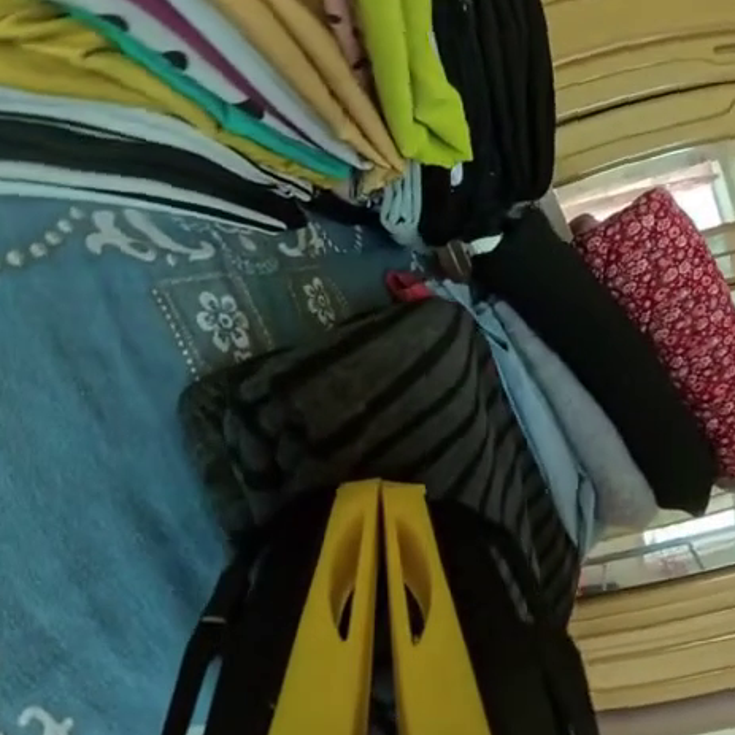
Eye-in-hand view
1. Work out how far pixel column 240, row 203 is from pixel column 177, row 232. (in cm)
5.6
2. distance from camera to pixel column 69, row 465, in cm?
14.0
3. quick q: pixel column 697, row 408 under 30 centimetres from the cam? (Y/N)
N.
